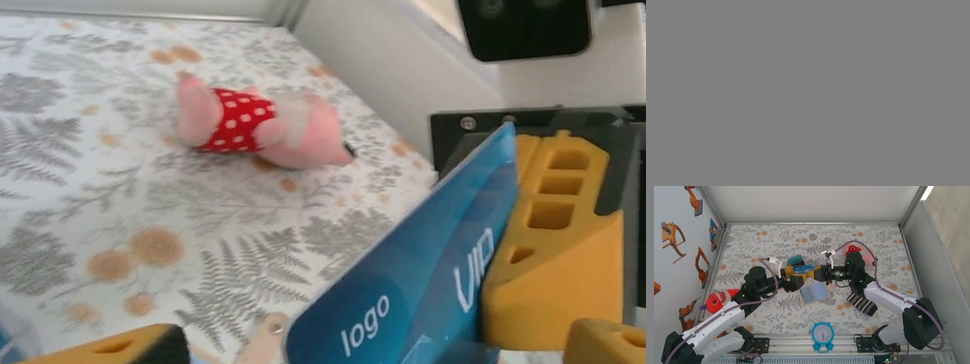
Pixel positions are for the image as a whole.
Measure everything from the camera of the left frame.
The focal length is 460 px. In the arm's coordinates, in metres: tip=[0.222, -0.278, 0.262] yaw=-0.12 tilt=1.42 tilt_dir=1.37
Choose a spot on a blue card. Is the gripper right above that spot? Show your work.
Blue card: at (406, 302)
Going straight down, the gripper lands at: (374, 344)
Error right in the picture ≈ -0.005 m (measured parallel to the ground, though from here the point appears right of the landing spot)
Error up in the picture ≈ -0.006 m (measured parallel to the ground, though from here the point appears above the landing spot)
Picture right, in the arm's axes = (cos(yaw), sin(yaw)) = (cos(-0.12), sin(-0.12)) = (0.993, -0.120)
Picture up, in the arm's axes = (-sin(yaw), cos(yaw)) = (0.120, 0.993)
Move = error right · picture right + error up · picture up = -0.005 · (0.993, -0.120) + (-0.006) · (0.120, 0.993) = (-0.006, -0.005) m
New position = tip + move = (0.222, -0.278) + (-0.006, -0.005) = (0.216, -0.283) m
Distance to move = √((-0.006)² + (-0.005)²) = 0.008 m
Lined up (within 0.02 m)? 0.008 < 0.02, so yes
